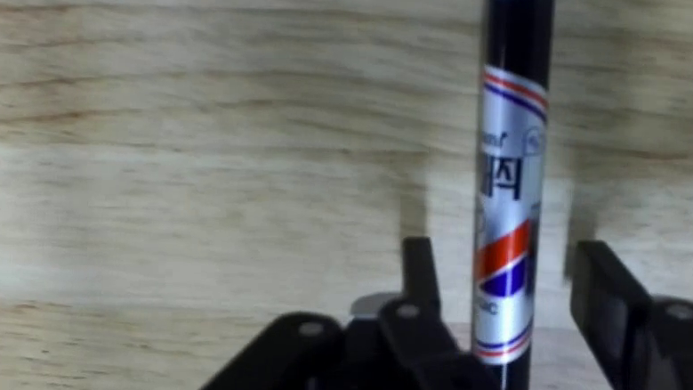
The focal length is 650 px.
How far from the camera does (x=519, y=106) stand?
0.131 m

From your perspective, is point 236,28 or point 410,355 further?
point 236,28

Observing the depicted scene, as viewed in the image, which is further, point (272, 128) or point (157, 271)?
point (157, 271)

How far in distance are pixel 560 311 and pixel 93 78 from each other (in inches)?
5.65

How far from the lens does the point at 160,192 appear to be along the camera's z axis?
0.189 meters

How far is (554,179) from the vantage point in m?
0.168

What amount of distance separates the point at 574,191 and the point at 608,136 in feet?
0.055

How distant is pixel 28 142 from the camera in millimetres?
190

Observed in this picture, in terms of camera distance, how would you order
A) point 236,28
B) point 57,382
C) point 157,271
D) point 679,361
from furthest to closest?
point 57,382 > point 157,271 > point 236,28 > point 679,361

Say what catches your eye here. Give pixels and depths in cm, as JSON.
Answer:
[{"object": "marker", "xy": [514, 121], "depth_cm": 13.2}]

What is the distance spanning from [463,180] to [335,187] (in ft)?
0.114

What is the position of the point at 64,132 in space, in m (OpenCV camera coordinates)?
(-0.078, -0.017, 0.187)

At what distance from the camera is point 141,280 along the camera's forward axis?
0.657 ft

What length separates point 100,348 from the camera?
212 millimetres

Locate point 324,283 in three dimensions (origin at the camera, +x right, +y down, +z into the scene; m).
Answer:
(-0.006, 0.026, 0.191)

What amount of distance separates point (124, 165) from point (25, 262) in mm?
48

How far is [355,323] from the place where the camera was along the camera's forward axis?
0.131 meters

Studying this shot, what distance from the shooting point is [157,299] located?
20.2 cm
